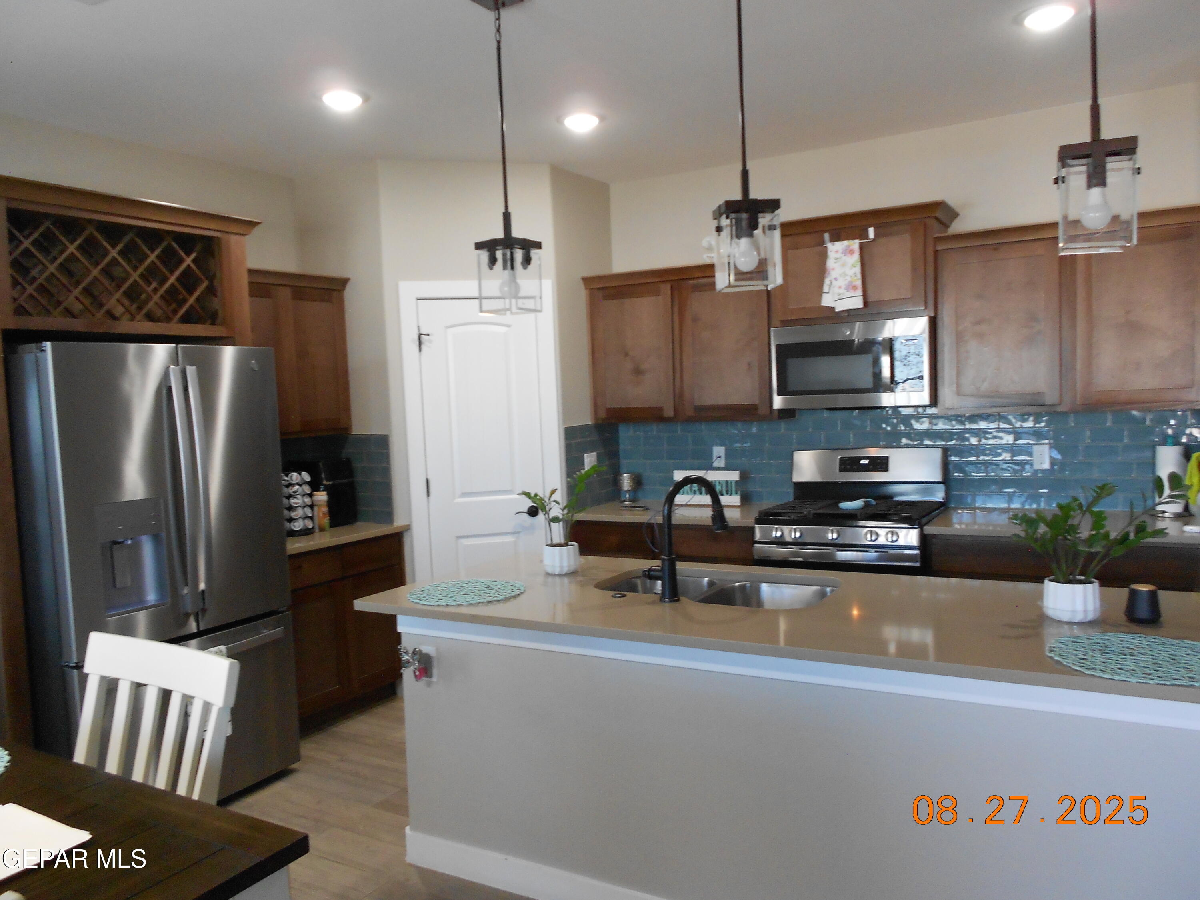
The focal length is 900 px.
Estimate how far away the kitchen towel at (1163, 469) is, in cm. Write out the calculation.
Endpoints: (1171, 445), (1171, 515)
Physical span ≈ 30.4 cm
Span in pixels = 515 − 445 = 70 px
Depth = focal length × physical span / span in pixels = 900 × 30.4 / 70 = 390.9 cm
